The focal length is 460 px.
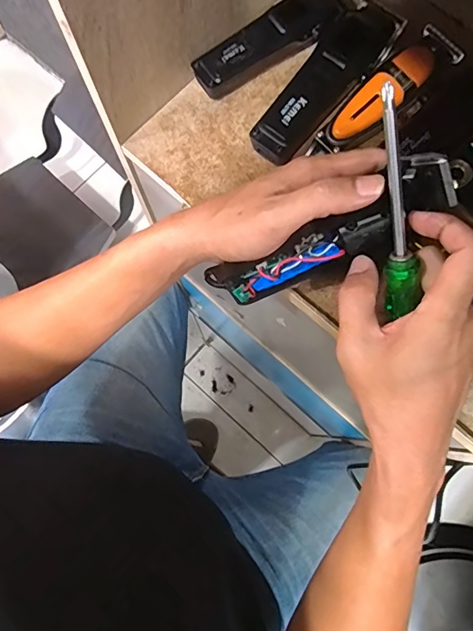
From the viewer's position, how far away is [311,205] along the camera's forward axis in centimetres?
27.7

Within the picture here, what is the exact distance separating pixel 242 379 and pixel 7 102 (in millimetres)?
1108

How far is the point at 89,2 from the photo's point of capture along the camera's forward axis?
274 millimetres

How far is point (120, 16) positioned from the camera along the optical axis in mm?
299

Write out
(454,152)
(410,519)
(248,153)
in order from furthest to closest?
1. (248,153)
2. (454,152)
3. (410,519)

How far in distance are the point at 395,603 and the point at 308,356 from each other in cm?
35.9

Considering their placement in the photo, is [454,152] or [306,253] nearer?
[306,253]

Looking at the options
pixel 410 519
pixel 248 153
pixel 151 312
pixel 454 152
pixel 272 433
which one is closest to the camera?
pixel 410 519

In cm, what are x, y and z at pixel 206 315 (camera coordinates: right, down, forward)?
(-8.0, -0.1, 121.8)

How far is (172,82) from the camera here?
1.267ft

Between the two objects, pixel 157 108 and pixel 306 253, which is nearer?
pixel 306 253

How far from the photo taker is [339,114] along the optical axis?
14.37 inches

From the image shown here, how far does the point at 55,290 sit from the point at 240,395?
2.923 ft

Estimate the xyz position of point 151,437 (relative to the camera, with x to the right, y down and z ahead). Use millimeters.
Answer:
(-112, 162, 607)

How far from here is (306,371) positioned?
0.643 meters

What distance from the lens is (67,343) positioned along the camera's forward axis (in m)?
0.377

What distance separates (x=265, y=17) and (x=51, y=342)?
12.65 inches

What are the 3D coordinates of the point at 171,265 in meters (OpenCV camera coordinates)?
(-0.049, -0.038, 0.344)

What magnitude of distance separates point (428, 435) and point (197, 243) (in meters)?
0.196

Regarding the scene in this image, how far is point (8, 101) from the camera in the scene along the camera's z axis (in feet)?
4.636

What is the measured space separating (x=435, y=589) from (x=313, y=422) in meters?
0.451

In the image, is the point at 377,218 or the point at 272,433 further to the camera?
the point at 272,433

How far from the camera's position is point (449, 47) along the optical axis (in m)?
0.380
